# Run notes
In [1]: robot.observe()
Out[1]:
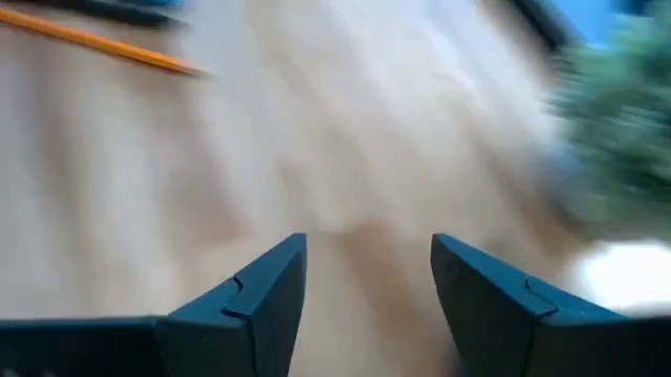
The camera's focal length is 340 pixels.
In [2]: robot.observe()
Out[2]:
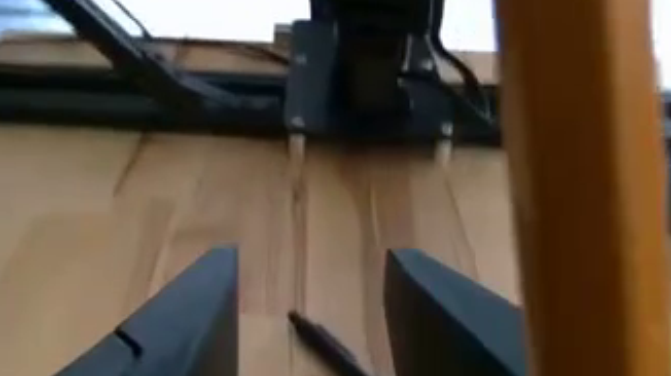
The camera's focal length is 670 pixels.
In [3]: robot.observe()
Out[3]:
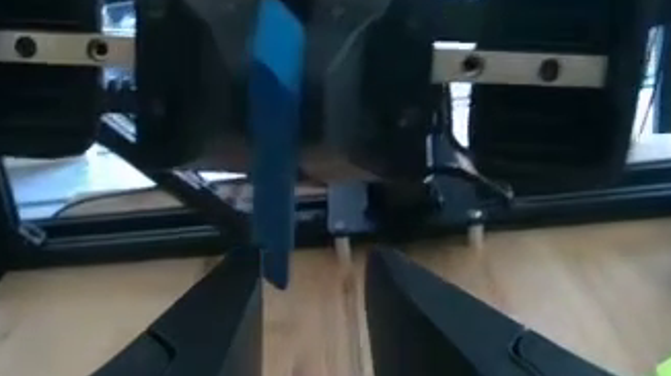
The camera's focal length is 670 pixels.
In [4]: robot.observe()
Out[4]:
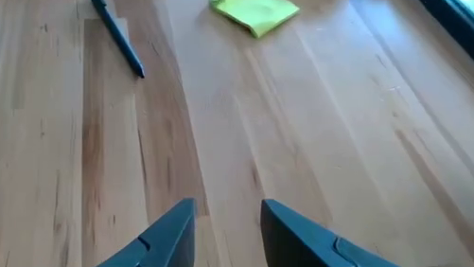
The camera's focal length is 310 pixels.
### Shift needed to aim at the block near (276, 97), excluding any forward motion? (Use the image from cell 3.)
Move 0.007 m left and 0.023 m up.

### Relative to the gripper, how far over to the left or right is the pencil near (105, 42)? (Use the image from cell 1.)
About 0.163 m left, I think.

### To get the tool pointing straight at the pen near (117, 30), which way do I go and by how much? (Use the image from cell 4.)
Move 0.096 m left and 0.068 m up.

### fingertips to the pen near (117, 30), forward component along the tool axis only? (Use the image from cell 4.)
The pen near (117, 30) is 0.233 m ahead.

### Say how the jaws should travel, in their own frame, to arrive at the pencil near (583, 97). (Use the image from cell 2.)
Travel 0.009 m right, 0.045 m up and 0.058 m back.

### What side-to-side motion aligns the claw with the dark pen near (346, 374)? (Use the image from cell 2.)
Probably 0.032 m right.

